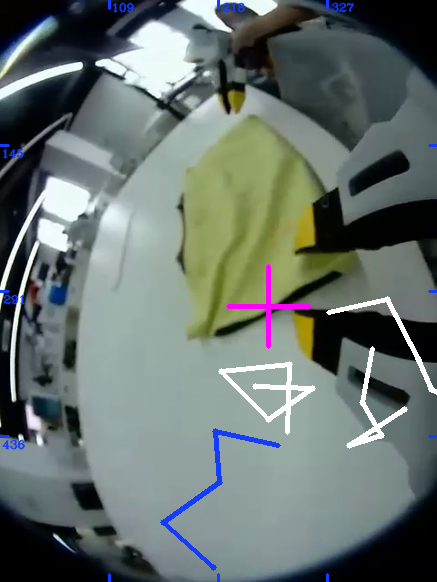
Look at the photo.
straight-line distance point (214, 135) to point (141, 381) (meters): 0.567
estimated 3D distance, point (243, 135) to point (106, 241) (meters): 0.730
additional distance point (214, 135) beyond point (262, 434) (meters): 0.234
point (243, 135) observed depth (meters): 0.281
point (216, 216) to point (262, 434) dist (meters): 0.280
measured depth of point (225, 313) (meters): 0.209
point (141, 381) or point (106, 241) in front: point (141, 381)
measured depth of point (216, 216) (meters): 0.271
